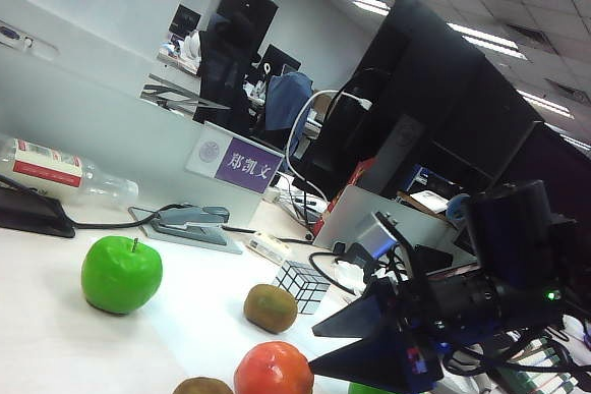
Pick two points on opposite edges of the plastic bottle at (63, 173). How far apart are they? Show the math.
Real size ≈ 6.0 cm
Edges: (56, 198), (69, 155)
Size in pixels = √((69 − 56)² + (198 − 155)²) = 45 px
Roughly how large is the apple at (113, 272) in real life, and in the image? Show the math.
Real size ≈ 7.8 cm
Edges: (82, 265), (159, 284)
Size in pixels = √((159 − 82)² + (284 − 265)²) = 79 px
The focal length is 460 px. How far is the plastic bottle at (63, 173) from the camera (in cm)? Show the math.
Depth = focal length × real size ÷ size in pixels = 460 × 6.0 ÷ 45 = 61.3 cm
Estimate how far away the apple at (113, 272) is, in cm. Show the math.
Depth = focal length × real size ÷ size in pixels = 460 × 7.8 ÷ 79 = 45.4 cm
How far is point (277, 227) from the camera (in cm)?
106.3
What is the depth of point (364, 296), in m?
0.447
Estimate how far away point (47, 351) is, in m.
0.396
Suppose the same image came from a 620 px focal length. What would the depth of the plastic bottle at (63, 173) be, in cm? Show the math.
Depth = focal length × real size ÷ size in pixels = 620 × 6.0 ÷ 45 = 82.7 cm
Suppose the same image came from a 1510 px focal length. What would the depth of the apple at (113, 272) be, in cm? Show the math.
Depth = focal length × real size ÷ size in pixels = 1510 × 7.8 ÷ 79 = 149.1 cm
